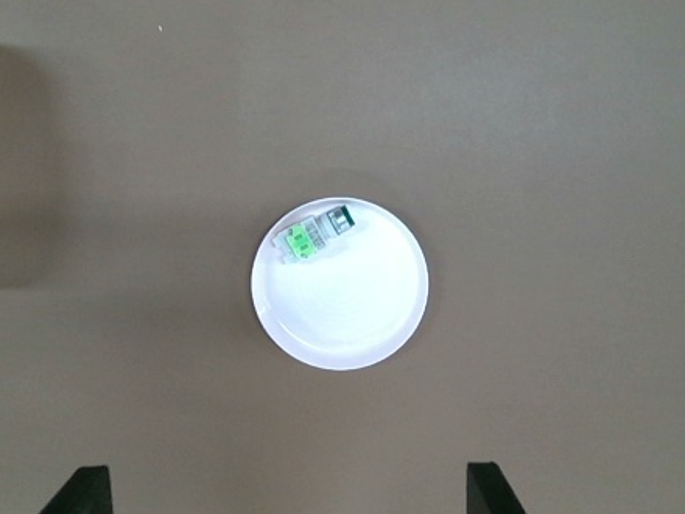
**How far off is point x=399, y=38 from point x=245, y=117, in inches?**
roughly 6.9 in

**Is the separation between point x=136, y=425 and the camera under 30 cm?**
No

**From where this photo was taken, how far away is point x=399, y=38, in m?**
Estimated at 0.601 m.

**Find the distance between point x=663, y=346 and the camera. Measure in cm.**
65.2 cm or so.

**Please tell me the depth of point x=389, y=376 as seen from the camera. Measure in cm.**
Somewhere near 66.6 cm.

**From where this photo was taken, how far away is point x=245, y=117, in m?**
0.618 m from the camera.

